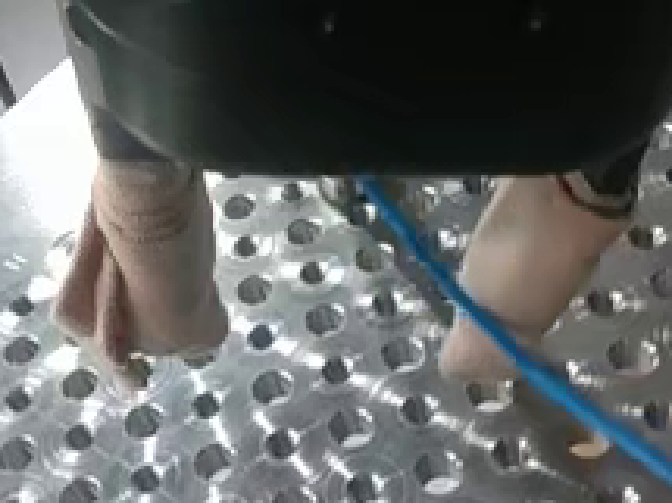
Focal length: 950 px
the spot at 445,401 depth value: 18.9 centimetres
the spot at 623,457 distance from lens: 17.4 centimetres
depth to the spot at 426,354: 19.7 centimetres
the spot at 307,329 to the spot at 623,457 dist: 6.9 centimetres
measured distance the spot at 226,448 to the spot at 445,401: 4.5 centimetres
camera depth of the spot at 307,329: 20.7 centimetres
